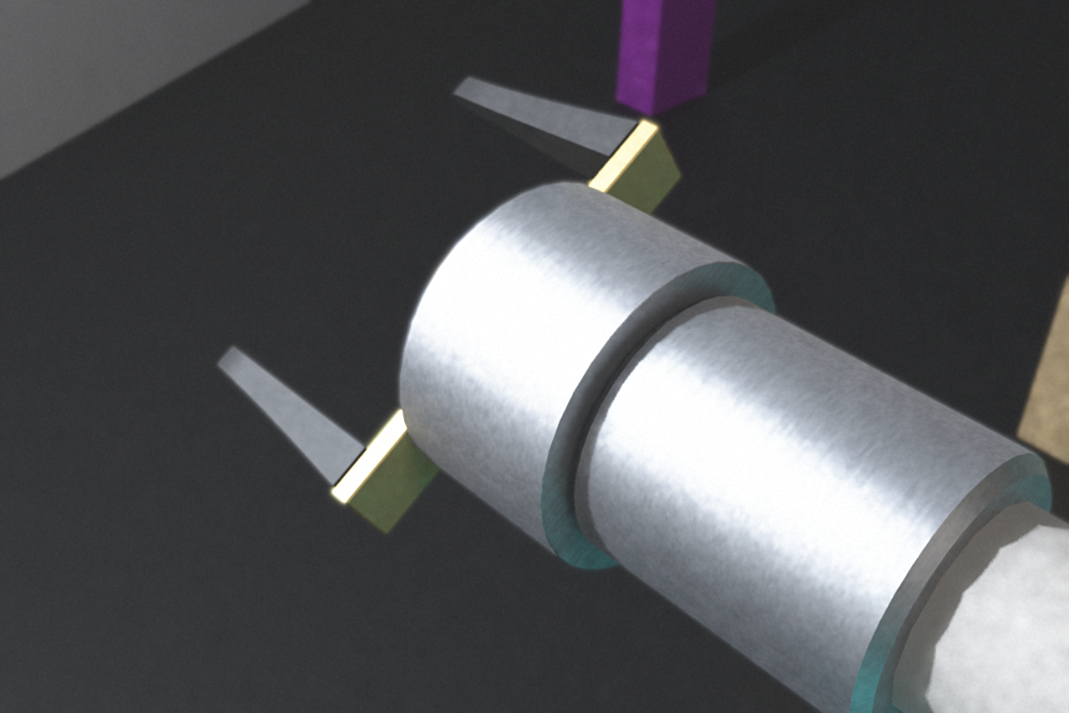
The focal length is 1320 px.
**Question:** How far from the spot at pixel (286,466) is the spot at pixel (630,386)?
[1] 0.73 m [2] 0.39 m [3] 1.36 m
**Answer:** 3

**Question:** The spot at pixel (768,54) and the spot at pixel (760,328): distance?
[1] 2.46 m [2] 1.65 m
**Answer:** 1

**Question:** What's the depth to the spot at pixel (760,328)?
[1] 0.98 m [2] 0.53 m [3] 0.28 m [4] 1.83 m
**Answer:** 3

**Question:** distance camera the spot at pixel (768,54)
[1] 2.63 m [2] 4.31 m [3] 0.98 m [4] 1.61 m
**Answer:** 1

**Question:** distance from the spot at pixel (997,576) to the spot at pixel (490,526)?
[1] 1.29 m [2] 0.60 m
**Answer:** 1

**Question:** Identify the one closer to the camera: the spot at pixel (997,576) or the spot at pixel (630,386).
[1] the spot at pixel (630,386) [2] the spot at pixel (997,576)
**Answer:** 2

